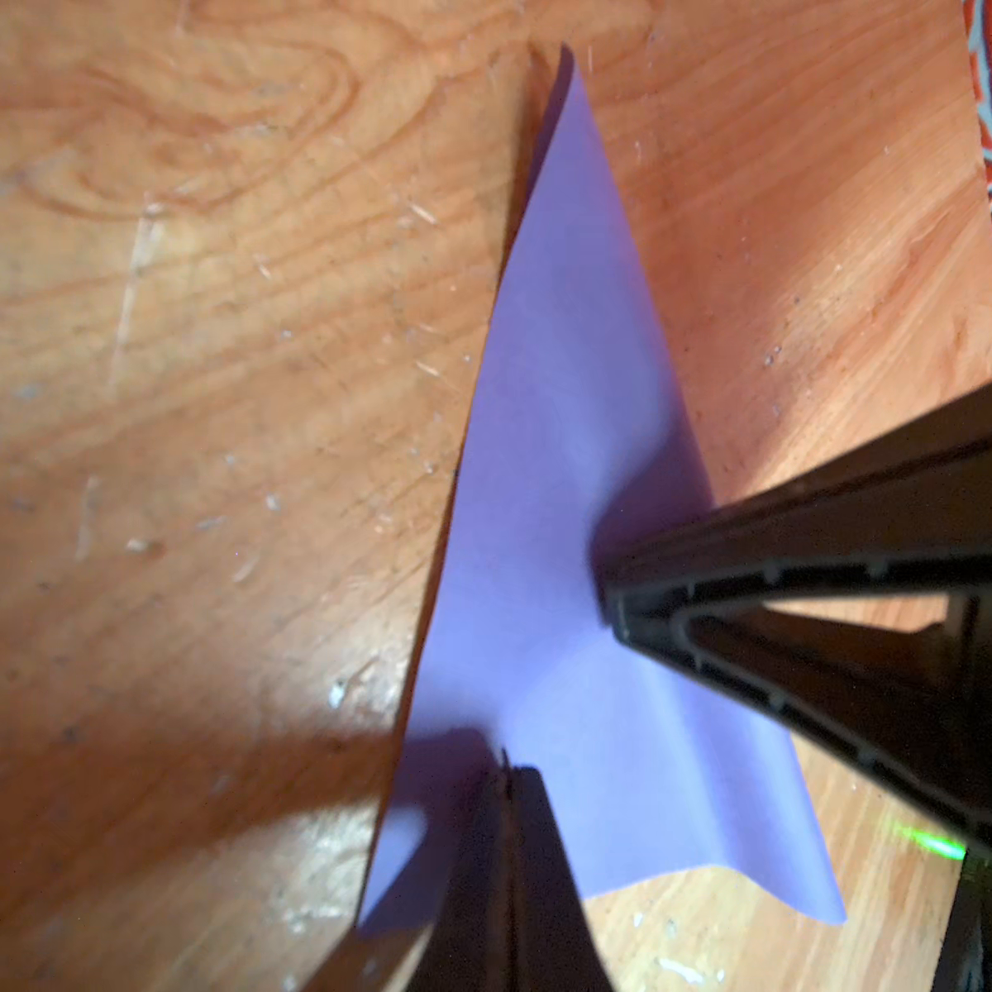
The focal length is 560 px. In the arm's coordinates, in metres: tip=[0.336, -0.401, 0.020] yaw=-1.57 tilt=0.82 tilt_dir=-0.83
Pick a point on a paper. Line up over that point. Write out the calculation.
Paper: at (555, 411)
Where the gripper would land: (498, 793)
Error right in the picture ~ 0.012 m
Error up in the picture ~ 0.063 m
Picture right, in the arm's axes = (cos(yaw), sin(yaw)) = (cos(-1.57), sin(-1.57)) = (0.001, -1.000)
Picture up, in the arm's axes = (-sin(yaw), cos(yaw)) = (1.000, 0.001)
Move = error right * picture right + error up * picture up = 0.012 * (0.001, -1.000) + 0.063 * (1.000, 0.001) = (0.063, -0.012) m
Goal = tip + move = (0.336, -0.401) + (0.063, -0.012) = (0.399, -0.413) m
Distance to move = sqrt(0.063**2 + (-0.012)**2) = 0.064 m
Lined up to begin with (within 0.02 m)? 0.064 >= 0.02, so no
